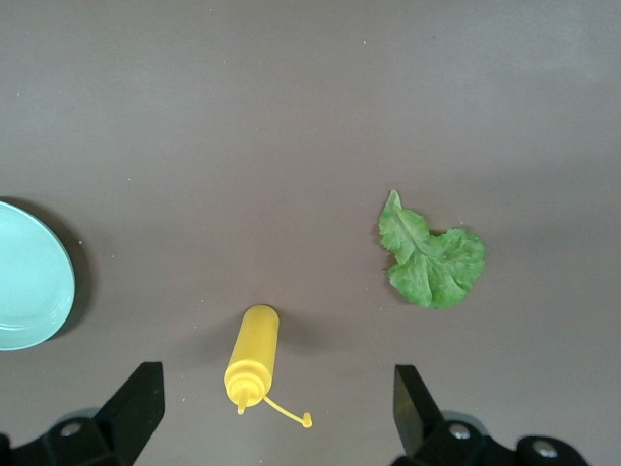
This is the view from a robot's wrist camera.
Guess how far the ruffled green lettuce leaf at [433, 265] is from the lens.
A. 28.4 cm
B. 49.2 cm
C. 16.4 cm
B. 49.2 cm

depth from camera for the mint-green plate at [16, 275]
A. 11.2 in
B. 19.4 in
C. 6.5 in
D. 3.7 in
B. 19.4 in

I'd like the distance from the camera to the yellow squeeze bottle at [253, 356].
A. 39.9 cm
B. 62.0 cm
A. 39.9 cm

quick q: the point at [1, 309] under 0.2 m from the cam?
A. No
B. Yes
A. No

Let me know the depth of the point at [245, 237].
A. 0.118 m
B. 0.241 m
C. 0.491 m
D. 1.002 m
C. 0.491 m

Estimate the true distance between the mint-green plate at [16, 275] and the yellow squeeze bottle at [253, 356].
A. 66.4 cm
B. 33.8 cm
B. 33.8 cm

